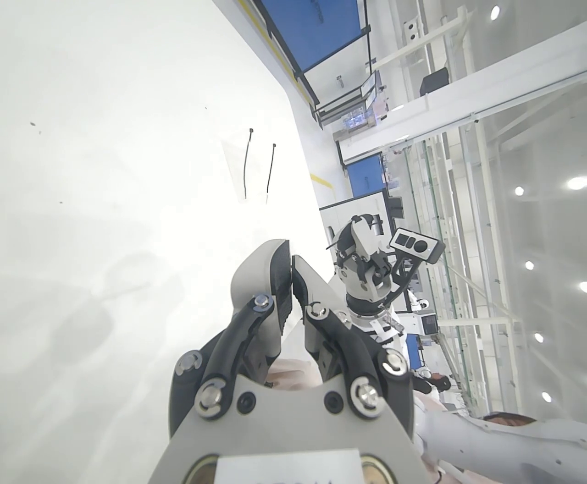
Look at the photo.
Operator: distance from camera to the point at (111, 182), in feet?
Robot: About 0.5 feet
Operator: How far away from the viewer does the point at (344, 91) sit, in feet?
Robot: About 7.2 feet
Operator: How far into the scene is the point at (228, 6), counting from the camera, in feet?
Robot: About 3.9 feet
Operator: closer to camera: the point at (323, 199) or the point at (346, 437)?
Robot: The point at (346, 437)
Operator: distance camera the point at (298, 103)
(in feet)
Robot: About 6.3 feet
Operator: Please tell me the depth of the point at (479, 320) as seen from the camera. (in feet)
Robot: About 12.0 feet
Operator: Say how far the point at (479, 320) is from the point at (323, 199). (in feet)
Robot: About 12.7 feet
